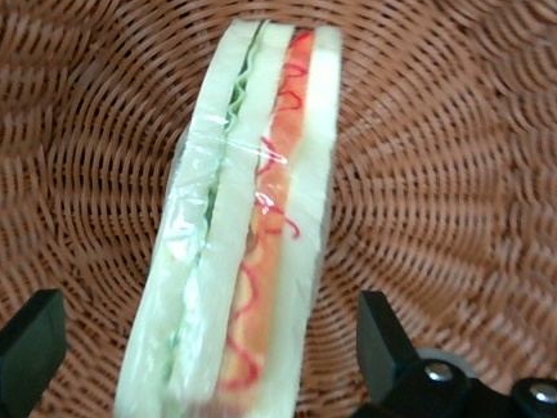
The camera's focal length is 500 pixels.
**Tell me whether the hand should shift up or down, as the wrist camera sees it, to point at the wrapped sandwich near [242, 248].**
Up

